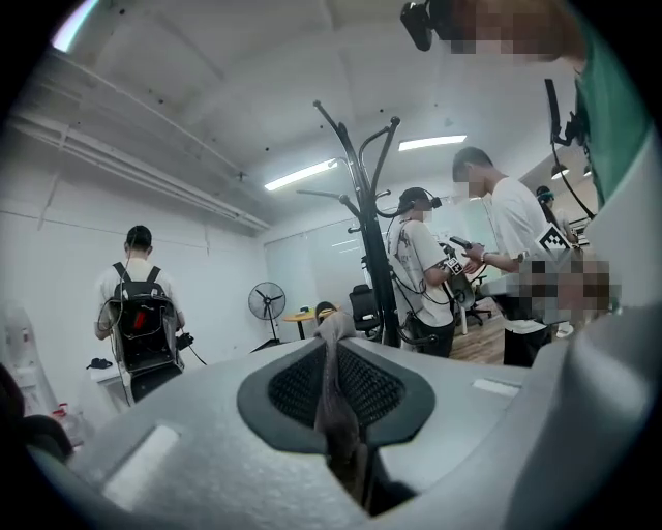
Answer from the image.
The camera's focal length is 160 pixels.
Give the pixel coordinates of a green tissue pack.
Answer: not in this picture
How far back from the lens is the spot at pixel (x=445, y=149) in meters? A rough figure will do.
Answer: 2.8 m
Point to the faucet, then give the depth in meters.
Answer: not found
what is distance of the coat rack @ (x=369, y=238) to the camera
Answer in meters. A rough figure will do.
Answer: 0.4 m
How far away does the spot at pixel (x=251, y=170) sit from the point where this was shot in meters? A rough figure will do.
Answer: 2.9 m
